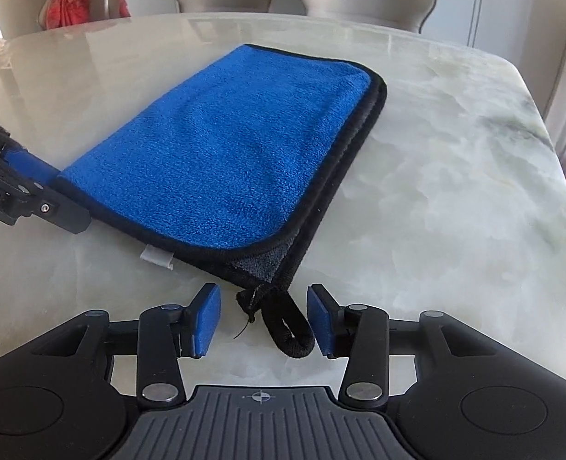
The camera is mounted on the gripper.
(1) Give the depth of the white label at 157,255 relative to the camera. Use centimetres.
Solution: 19.6 centimetres
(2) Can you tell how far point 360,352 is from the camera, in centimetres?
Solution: 7.5 centimetres
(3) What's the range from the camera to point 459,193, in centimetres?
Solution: 22.6 centimetres
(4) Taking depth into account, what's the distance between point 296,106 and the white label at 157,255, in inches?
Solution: 6.6 inches
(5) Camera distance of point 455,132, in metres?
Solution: 0.276 metres
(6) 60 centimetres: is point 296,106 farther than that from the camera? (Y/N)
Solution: N
